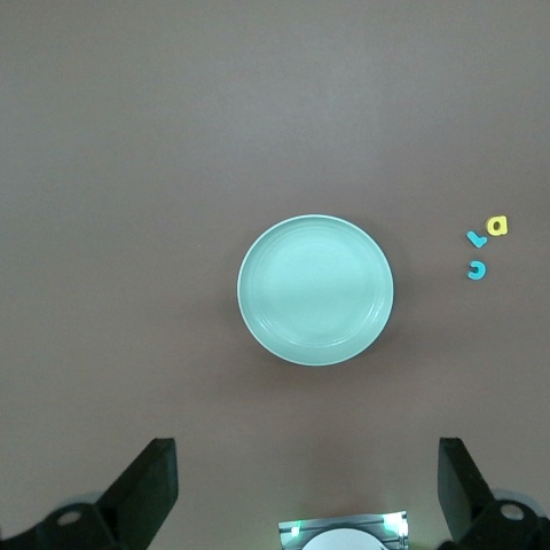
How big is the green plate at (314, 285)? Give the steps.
Real span ≈ 19.7 cm
Opposite edges: (237, 289), (392, 289)
Span in the image = 392 - 237 = 155 px
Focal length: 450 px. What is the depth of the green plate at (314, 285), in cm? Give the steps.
Depth = focal length × real span / span in the image = 450 × 19.7 / 155 = 57.2 cm
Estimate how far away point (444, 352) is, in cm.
61.4
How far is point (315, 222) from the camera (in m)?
0.557
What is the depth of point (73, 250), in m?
0.572
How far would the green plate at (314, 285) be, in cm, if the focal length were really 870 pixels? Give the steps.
Depth = focal length × real span / span in the image = 870 × 19.7 / 155 = 110.6 cm
